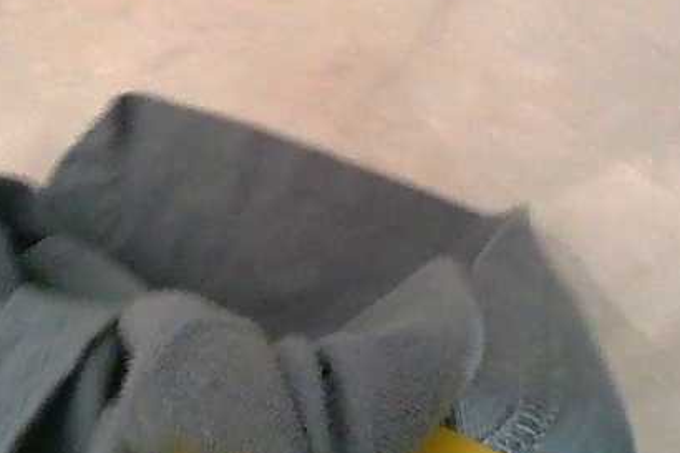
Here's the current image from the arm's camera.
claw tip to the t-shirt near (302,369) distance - 1.7 cm
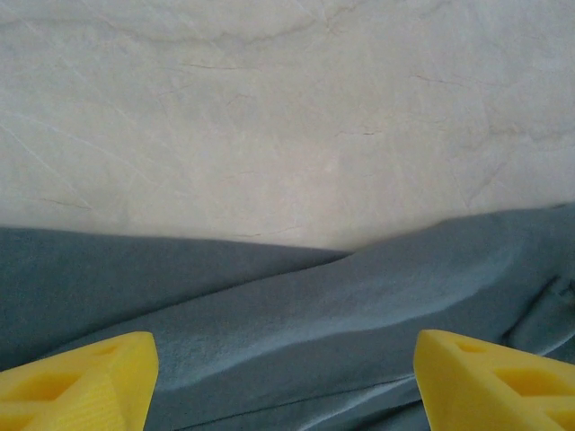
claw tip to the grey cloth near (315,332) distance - 10.6 cm
